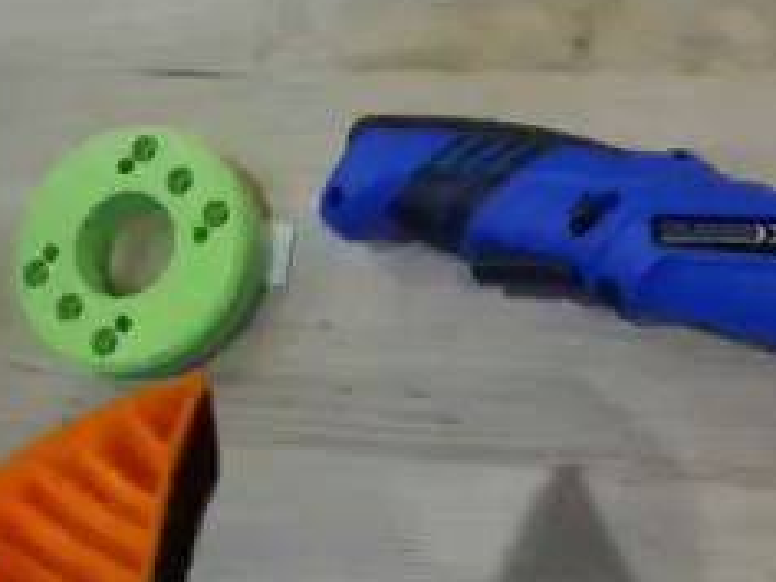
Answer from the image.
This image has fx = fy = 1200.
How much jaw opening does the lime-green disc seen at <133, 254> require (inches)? 3.6 inches.
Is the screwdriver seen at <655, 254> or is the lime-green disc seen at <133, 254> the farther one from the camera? The lime-green disc.
